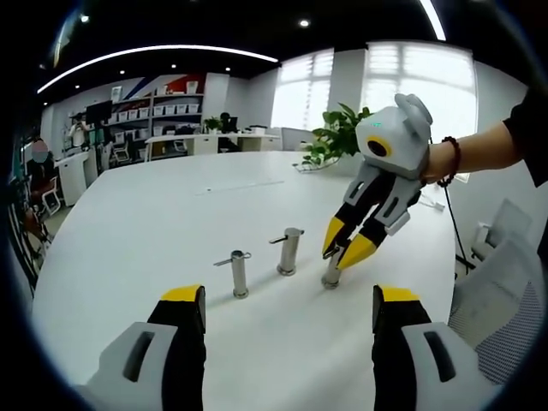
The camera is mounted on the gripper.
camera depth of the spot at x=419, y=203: 636 millimetres
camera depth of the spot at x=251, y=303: 184 millimetres
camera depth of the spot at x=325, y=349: 137 millimetres
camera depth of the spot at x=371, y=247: 170 millimetres
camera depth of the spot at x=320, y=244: 308 millimetres
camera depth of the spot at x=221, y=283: 203 millimetres
